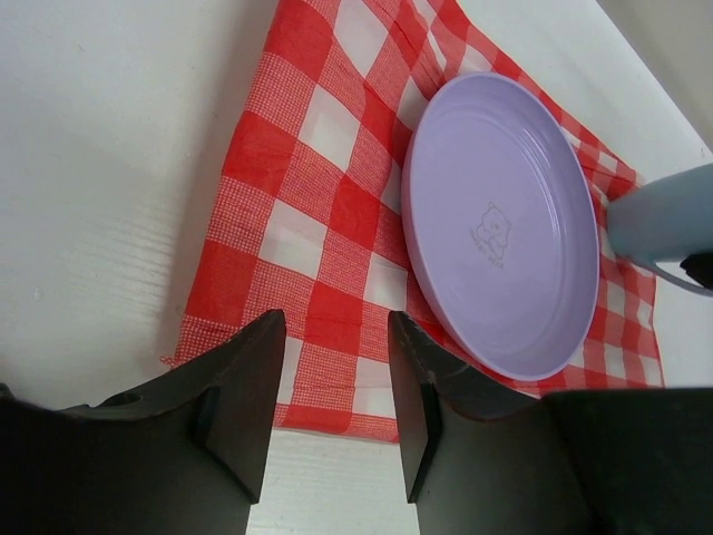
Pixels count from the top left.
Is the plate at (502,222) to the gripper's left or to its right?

right

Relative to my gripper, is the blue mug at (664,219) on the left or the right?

right

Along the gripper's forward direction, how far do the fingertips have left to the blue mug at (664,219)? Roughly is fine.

0.18 metres

